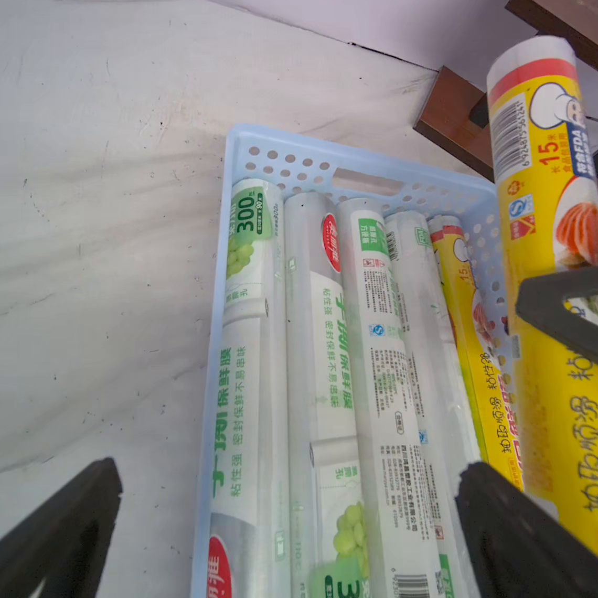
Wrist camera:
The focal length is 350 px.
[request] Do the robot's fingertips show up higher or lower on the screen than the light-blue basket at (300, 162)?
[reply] In the photo, the robot's fingertips appear lower than the light-blue basket at (300, 162).
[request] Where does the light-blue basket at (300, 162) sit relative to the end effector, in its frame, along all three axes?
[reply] The hand-frame displacement from the fingertips to the light-blue basket at (300, 162) is 0.5 centimeters right, 3.8 centimeters up and 23.8 centimeters forward.
